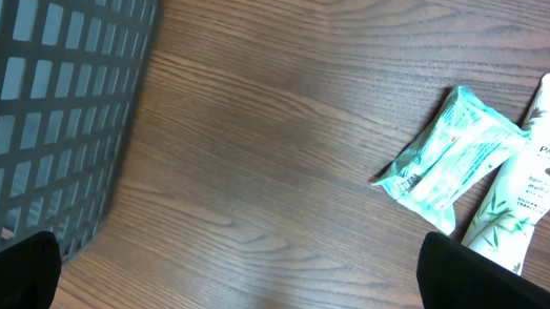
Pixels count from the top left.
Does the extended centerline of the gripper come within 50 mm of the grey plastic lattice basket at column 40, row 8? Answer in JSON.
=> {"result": false}
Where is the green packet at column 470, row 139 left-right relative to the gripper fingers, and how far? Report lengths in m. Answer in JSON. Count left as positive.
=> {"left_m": -0.215}
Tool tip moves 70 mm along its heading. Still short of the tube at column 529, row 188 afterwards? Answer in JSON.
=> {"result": true}
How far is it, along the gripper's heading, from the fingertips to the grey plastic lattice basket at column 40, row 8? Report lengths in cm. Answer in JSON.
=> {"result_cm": 14.0}
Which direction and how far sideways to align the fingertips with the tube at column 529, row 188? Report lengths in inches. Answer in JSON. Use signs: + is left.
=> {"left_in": -10.1}
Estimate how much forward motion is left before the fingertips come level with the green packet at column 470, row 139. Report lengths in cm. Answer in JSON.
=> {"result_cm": 20.1}
